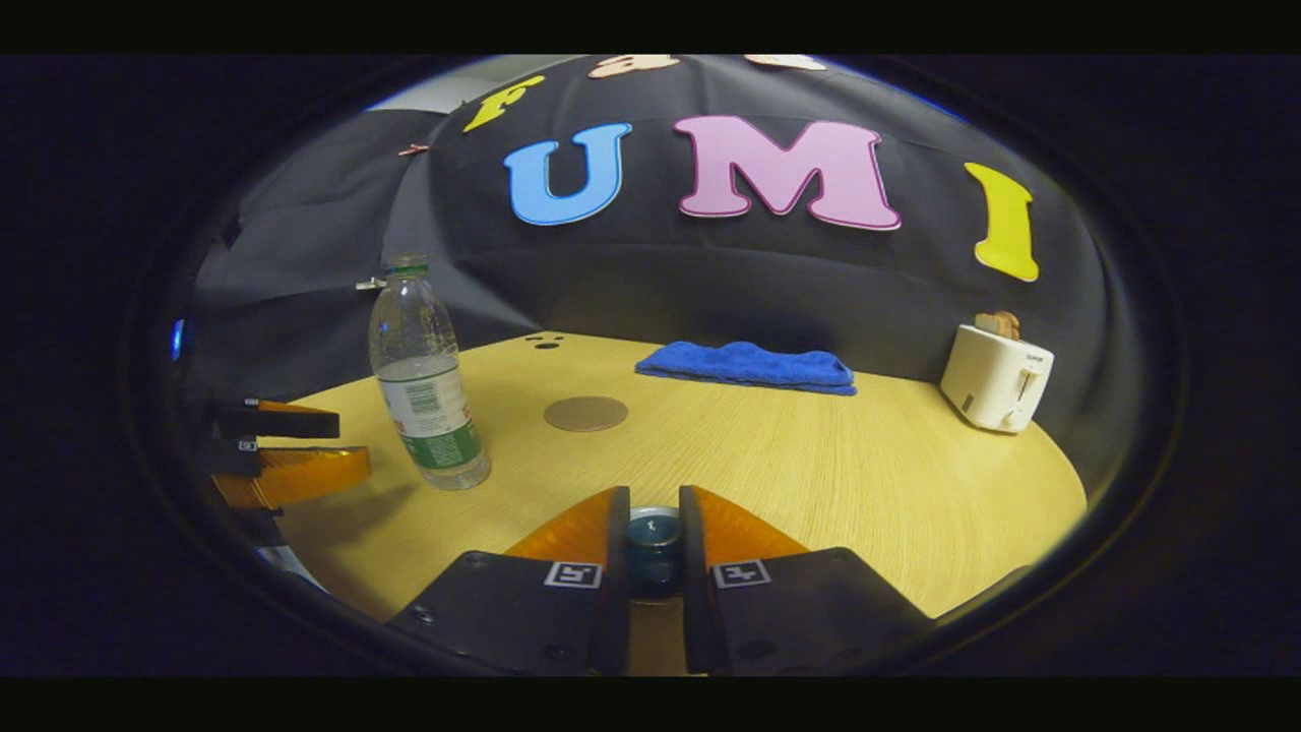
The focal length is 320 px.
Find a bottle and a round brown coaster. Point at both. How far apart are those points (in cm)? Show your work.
Bottle: pixel (413, 339), depth: about 17.6 cm
Round brown coaster: pixel (580, 413), depth: about 40.2 cm
Offset across the image: about 11.0 cm
Depth offset = 40.2 - 17.6 = 22.6 cm
Total distance = sqrt(offset across the image^2 + depth offset^2) = sqrt(11.0^2 + 22.6^2) = 25.1 cm
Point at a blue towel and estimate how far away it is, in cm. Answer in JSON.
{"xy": [743, 364], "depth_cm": 52.8}
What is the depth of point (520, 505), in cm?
22.9
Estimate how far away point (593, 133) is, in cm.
50.2
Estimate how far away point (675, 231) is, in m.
0.549
